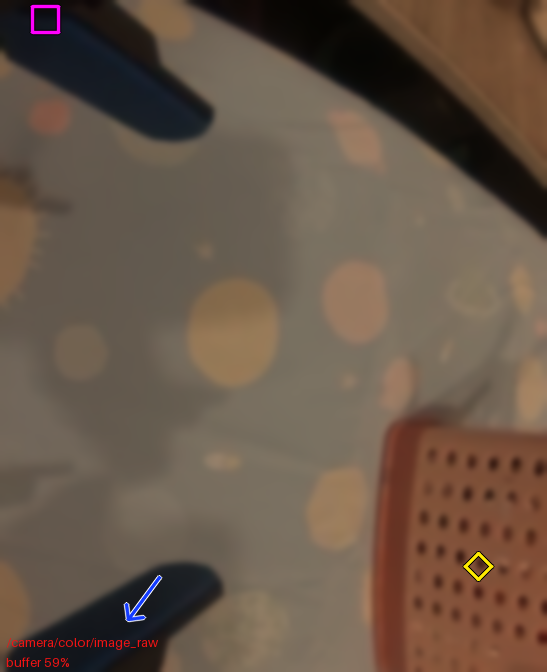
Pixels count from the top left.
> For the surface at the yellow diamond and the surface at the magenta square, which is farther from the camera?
surface at the yellow diamond
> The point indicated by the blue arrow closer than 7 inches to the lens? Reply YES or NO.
YES
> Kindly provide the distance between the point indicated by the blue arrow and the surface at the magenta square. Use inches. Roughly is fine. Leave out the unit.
4
